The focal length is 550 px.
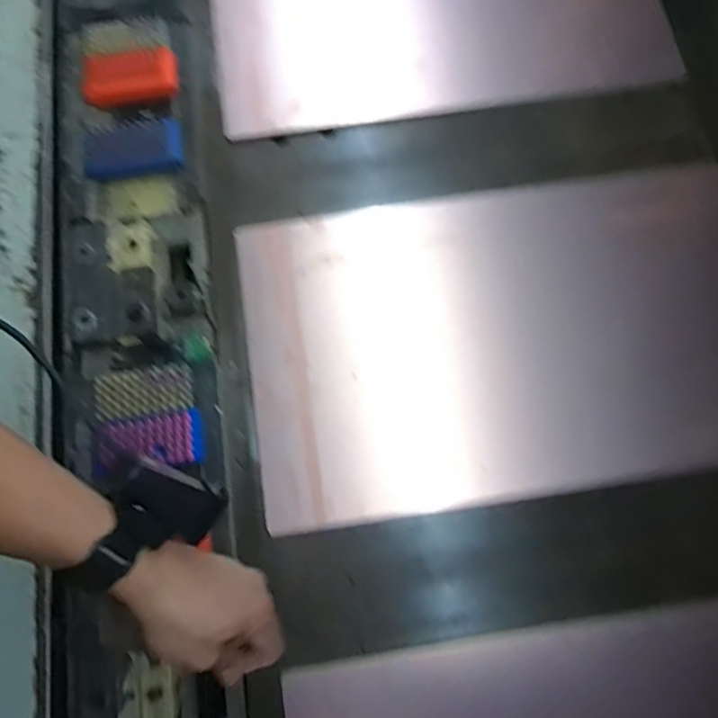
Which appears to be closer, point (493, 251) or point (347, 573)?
point (347, 573)

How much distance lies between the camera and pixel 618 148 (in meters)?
0.669

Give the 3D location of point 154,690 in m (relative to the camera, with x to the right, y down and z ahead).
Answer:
(-0.195, 0.316, 0.528)

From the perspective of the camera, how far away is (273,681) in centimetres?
52.9

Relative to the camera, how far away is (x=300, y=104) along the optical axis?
0.697m

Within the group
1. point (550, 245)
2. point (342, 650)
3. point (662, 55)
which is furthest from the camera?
point (662, 55)

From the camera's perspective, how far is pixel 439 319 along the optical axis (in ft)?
2.071

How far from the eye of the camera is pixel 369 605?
553 mm

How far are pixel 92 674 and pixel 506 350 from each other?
54.0cm

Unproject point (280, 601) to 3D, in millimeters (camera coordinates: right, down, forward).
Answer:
(-77, 237, 541)

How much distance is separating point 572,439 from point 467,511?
0.133 m

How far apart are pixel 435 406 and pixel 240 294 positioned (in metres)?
0.258

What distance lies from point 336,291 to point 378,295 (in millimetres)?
48

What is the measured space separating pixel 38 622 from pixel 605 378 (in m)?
0.601

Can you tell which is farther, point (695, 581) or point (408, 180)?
point (408, 180)

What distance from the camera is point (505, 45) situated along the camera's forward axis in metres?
0.756

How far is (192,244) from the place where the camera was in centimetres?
67.9

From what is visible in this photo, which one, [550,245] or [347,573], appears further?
[550,245]

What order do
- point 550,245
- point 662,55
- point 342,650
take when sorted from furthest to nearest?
point 662,55, point 550,245, point 342,650

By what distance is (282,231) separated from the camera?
0.651m

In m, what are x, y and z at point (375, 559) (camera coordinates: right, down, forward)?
(0.017, 0.205, 0.568)

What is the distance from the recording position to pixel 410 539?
0.572 meters

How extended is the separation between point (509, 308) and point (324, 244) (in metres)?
0.225
